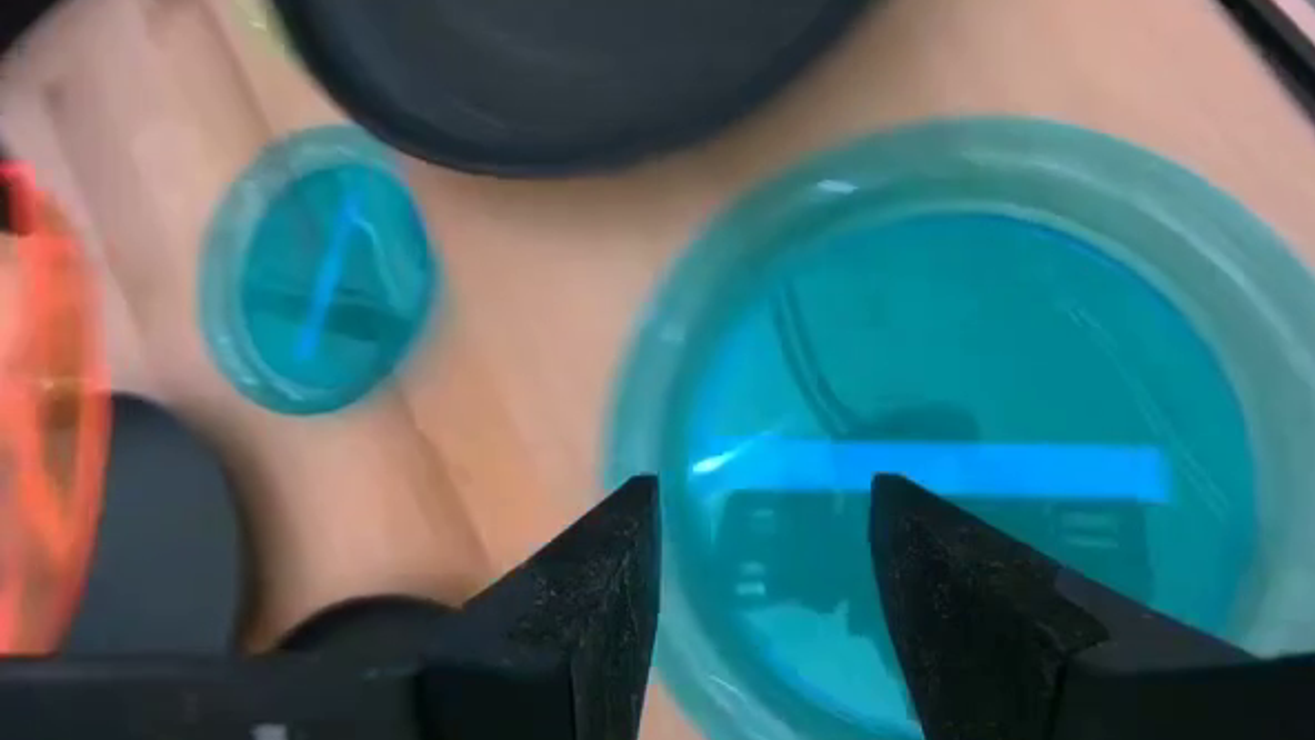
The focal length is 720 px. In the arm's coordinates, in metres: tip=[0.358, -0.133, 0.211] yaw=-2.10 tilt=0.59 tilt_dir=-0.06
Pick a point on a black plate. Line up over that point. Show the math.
Black plate: at (520, 74)
Spot straight below the gripper: (828, 501)
Gap right in the picture ≈ -0.077 m
Gap up in the picture ≈ 0.112 m
Picture right, in the arm's axes = (cos(yaw), sin(yaw)) = (cos(-2.10), sin(-2.10)) = (-0.505, -0.863)
Picture up, in the arm's axes = (-sin(yaw), cos(yaw)) = (0.863, -0.505)
Move = gap right · picture right + gap up · picture up = -0.077 · (-0.505, -0.863) + 0.112 · (0.863, -0.505) = (0.136, 0.010) m
New position = tip + move = (0.358, -0.133) + (0.136, 0.010) = (0.494, -0.123) m
Distance to move = √(0.136² + 0.010²) = 0.136 m
Lined up to begin with (within 0.02 m)? 0.136 ≥ 0.02, so no
